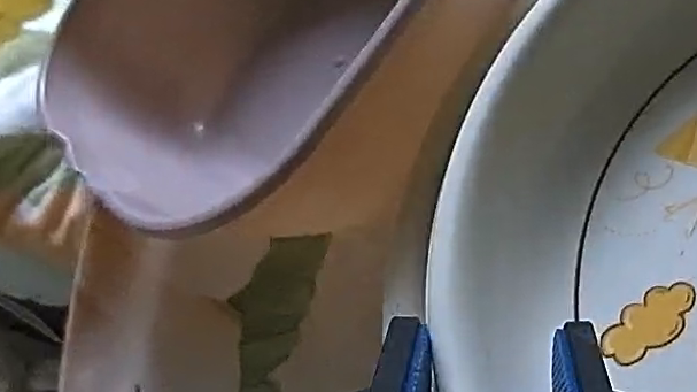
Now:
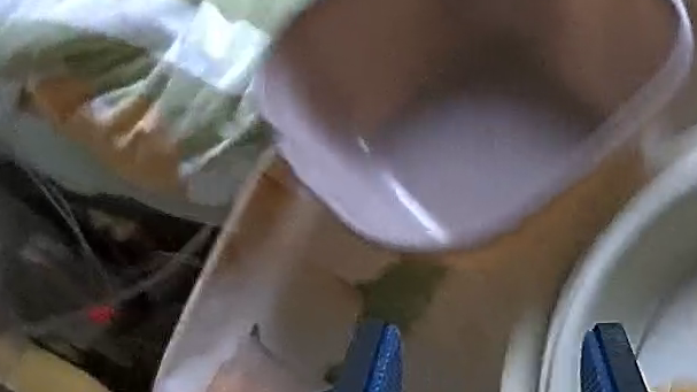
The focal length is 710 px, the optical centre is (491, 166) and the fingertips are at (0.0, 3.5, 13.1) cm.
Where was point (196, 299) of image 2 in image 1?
[65, 378]
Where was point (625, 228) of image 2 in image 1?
[497, 75]
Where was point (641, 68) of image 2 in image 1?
out of view
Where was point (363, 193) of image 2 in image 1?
[190, 178]
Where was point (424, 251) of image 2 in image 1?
[237, 207]
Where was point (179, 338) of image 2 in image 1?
out of view
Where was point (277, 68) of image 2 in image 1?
[68, 76]
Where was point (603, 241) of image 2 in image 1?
[476, 106]
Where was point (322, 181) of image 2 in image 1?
[130, 181]
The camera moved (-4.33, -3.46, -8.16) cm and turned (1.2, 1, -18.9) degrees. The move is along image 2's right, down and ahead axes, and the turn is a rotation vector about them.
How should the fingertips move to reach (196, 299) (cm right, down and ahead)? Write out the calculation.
In image 1: (65, 378)
Lens distortion: too large to triangulate
Estimated depth ≈ 29.3 cm
Right of the camera ≈ -13.1 cm
Down from the camera ≈ 5.9 cm
From the fingertips = (right, down, depth) - fingertips = (-13.1, 5.9, 29.3) - (0.0, 3.5, 13.1) = (-13.1, 2.4, 16.2) cm
Between the fingers? no
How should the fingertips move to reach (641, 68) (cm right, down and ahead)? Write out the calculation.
In image 1: out of view, so can't triangulate
Estimated depth ≈ 29.2 cm
Right of the camera = (x - centre x) · depth / focal length = (641 - 491) · 29.2 / 710 = 6.2 cm
Down from the camera = (y - centre y) · depth / focal length = (68 - 166) · 29.2 / 710 = -4.0 cm
From the fingertips = (right, down, depth) - fingertips = (6.2, -4.0, 29.2) - (0.0, 3.5, 13.1) = (6.2, -7.5, 16.1) cm
Between the fingers? no
